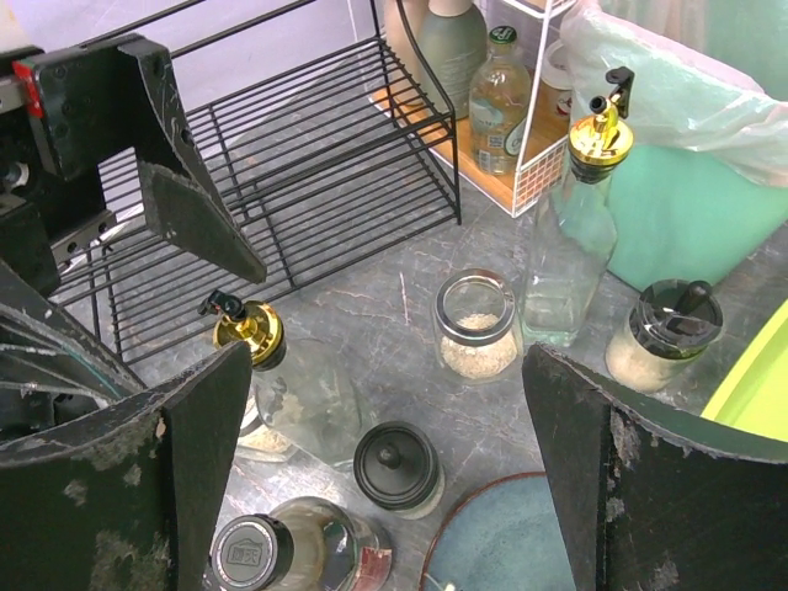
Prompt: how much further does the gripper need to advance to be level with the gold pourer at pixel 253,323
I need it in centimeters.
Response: That'd be 6.1 centimeters.

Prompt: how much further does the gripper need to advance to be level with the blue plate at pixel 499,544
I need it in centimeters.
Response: That'd be 1.2 centimeters.

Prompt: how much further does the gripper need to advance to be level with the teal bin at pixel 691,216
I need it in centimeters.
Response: That'd be 20.2 centimeters.

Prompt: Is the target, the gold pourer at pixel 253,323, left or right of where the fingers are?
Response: Looks like left.

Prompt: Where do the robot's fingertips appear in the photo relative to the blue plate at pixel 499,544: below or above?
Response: The robot's fingertips appear above the blue plate at pixel 499,544 in the photo.

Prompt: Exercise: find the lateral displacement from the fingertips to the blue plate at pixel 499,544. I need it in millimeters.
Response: Looks like 93 millimeters to the right.

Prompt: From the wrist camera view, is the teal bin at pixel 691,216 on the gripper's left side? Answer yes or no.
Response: no

